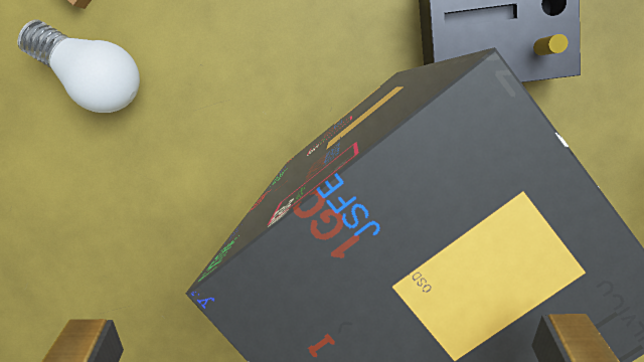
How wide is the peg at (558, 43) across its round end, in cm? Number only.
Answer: 1.1
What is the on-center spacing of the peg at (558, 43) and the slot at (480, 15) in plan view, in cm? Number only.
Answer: 4.4
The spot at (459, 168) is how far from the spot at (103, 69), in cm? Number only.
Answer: 27.2
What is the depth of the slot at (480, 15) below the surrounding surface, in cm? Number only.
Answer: 0.7
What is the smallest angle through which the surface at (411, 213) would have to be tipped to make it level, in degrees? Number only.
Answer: 0
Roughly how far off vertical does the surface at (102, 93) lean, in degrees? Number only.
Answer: 54
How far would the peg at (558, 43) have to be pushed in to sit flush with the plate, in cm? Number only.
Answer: 2.4
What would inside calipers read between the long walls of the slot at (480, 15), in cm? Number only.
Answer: 0.9
